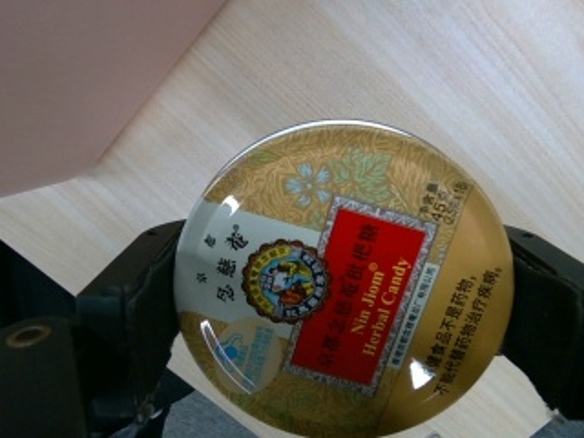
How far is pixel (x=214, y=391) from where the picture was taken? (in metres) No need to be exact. 0.22 m
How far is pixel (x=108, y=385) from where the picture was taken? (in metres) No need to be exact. 0.06 m
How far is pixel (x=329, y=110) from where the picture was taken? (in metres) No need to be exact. 0.18 m
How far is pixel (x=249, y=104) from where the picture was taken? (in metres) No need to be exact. 0.18 m
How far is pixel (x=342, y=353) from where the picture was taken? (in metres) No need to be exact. 0.07 m
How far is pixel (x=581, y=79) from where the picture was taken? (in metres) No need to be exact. 0.18 m
